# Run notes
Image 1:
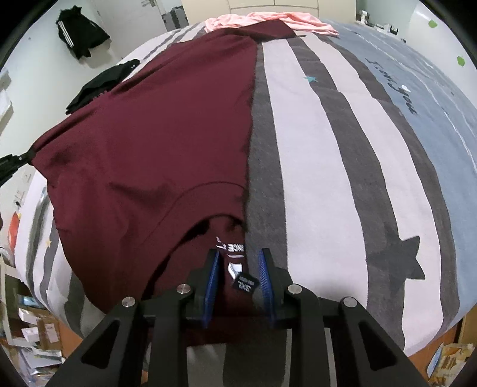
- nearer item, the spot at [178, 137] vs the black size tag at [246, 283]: The black size tag at [246, 283]
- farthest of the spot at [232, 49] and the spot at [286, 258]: The spot at [232, 49]
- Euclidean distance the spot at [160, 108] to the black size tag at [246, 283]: 21.8 cm
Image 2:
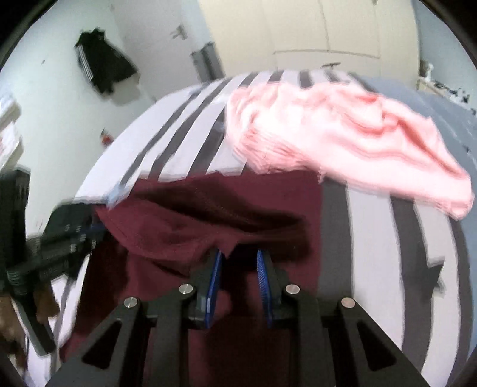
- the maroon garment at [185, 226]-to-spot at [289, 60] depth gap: 78.0 cm
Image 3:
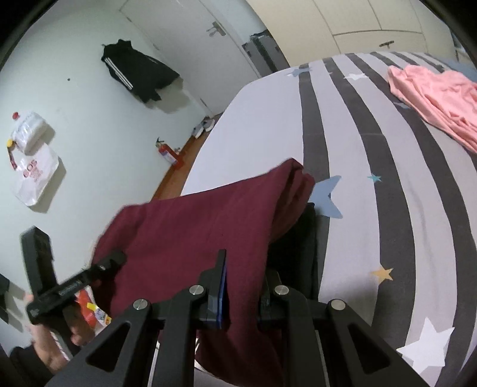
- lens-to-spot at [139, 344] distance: 4.4 cm
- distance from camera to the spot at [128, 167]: 138.4 cm
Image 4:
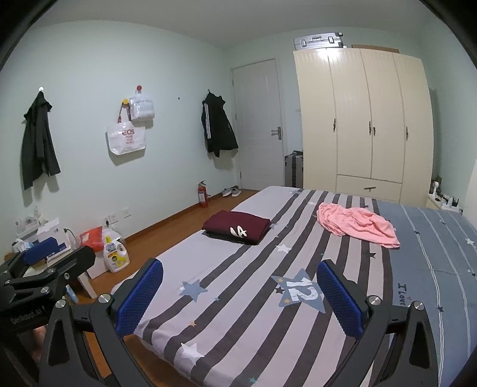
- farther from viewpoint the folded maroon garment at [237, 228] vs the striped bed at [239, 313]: The folded maroon garment
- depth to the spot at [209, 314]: 46.1 cm
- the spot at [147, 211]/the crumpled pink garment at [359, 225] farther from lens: The spot at [147, 211]
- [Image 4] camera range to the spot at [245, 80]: 244.7 cm
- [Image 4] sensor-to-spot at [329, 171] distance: 182.1 cm
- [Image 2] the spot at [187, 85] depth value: 173.2 cm
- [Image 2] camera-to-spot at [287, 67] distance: 98.7 cm
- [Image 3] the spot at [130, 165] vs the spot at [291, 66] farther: The spot at [130, 165]
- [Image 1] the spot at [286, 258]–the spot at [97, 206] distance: 18.4 cm
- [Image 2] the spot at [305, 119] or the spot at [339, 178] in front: The spot at [339, 178]
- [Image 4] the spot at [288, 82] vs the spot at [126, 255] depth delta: 78.5 cm
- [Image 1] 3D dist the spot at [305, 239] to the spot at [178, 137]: 14.8 cm
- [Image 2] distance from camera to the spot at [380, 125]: 20.2 cm
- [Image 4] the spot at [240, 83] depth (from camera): 250.3 cm
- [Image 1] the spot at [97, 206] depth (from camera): 15.0 cm
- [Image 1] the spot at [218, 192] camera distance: 13.6 cm
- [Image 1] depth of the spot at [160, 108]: 19.5 cm
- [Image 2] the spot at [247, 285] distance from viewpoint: 15.2 cm
